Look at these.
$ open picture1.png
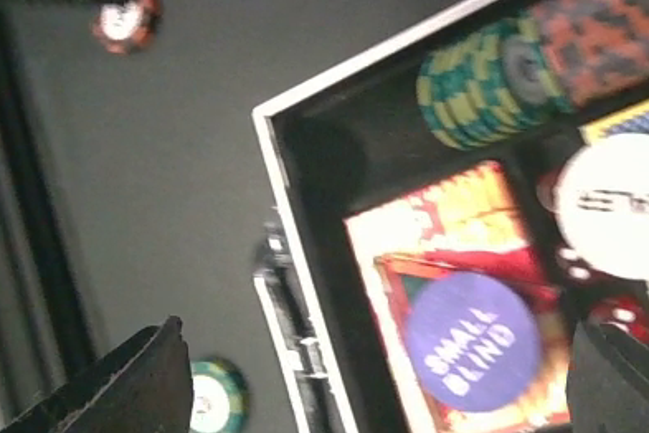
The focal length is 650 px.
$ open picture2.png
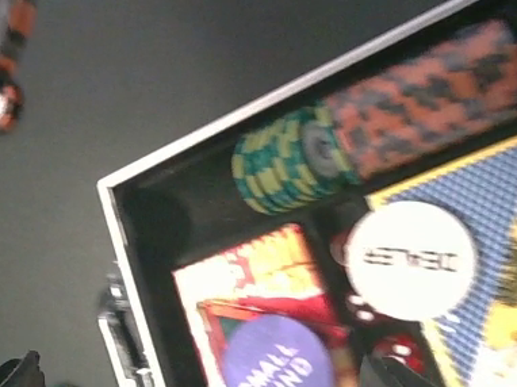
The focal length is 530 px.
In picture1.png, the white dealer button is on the right.
